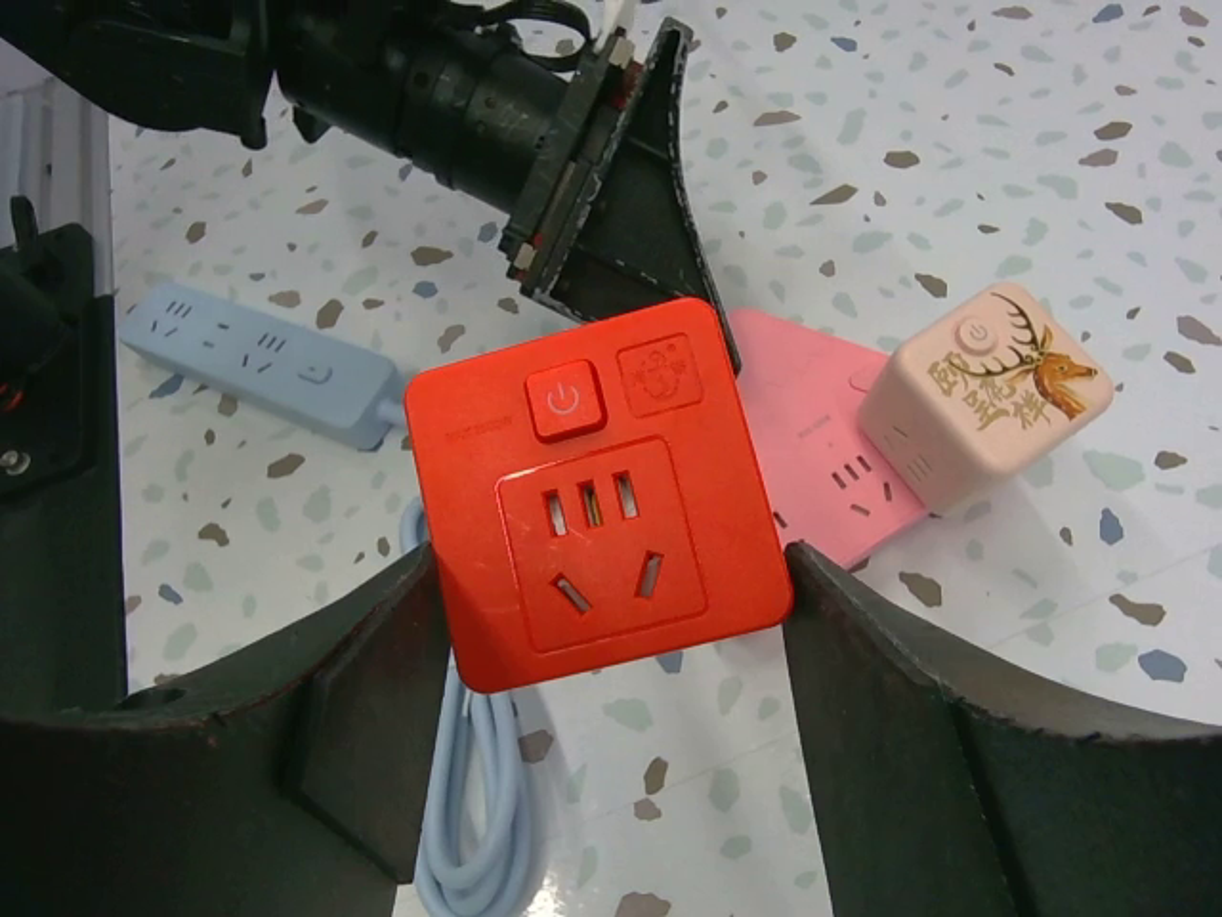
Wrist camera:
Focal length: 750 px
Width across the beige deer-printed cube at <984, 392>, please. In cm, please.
7.5 centimeters
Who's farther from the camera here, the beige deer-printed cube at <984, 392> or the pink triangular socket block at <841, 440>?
The pink triangular socket block is more distant.
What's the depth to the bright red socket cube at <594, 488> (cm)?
12.9 centimeters from the camera.
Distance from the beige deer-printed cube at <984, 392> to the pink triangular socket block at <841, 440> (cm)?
They're about 6.7 centimeters apart.
